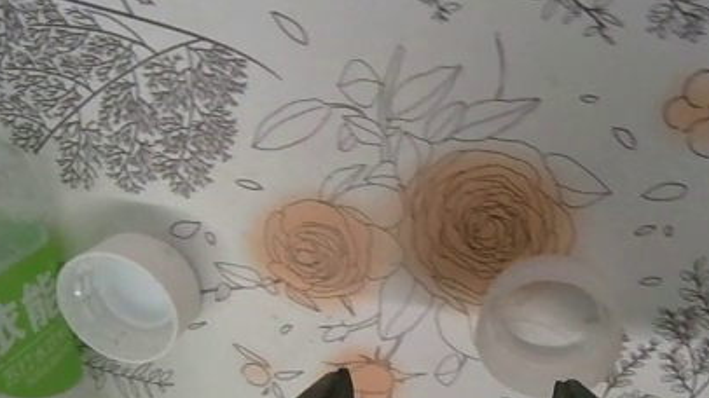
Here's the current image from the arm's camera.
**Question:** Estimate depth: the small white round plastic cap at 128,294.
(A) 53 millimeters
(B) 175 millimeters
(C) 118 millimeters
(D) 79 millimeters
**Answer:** (B)

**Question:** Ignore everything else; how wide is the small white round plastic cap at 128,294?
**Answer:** 30 millimeters

